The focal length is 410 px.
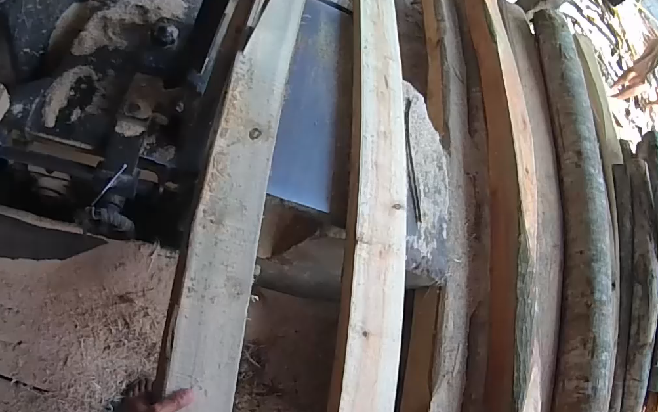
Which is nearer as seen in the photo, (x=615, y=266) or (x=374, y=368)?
(x=374, y=368)

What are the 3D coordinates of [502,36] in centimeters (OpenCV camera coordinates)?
(78.5, -78.0, 158.5)

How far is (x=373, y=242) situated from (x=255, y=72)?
409mm

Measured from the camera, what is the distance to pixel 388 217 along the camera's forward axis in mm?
812

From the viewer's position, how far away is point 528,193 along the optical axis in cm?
121.3

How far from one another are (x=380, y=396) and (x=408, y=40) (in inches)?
71.39

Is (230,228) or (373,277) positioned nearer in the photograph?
(230,228)

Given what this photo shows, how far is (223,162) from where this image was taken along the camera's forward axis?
26.27 inches

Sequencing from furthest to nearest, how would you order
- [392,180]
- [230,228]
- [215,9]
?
1. [392,180]
2. [230,228]
3. [215,9]

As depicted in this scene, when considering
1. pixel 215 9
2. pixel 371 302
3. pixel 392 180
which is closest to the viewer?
pixel 215 9

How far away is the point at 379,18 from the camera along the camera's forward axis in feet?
3.474

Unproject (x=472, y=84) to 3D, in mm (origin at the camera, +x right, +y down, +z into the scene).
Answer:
(593, -511, 1546)

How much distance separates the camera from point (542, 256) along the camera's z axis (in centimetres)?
128.2

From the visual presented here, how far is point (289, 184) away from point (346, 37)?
0.502 meters

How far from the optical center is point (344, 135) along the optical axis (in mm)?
878

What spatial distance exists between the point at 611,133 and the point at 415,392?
1614mm

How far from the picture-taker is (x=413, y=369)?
102.5cm

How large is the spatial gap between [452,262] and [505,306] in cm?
20.4

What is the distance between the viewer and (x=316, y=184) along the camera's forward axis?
80.6 cm

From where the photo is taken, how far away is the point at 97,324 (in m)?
1.069

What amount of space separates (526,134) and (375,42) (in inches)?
27.13

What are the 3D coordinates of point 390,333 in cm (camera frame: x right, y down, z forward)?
(11.7, 23.1, 71.6)

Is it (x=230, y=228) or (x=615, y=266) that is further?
(x=615, y=266)
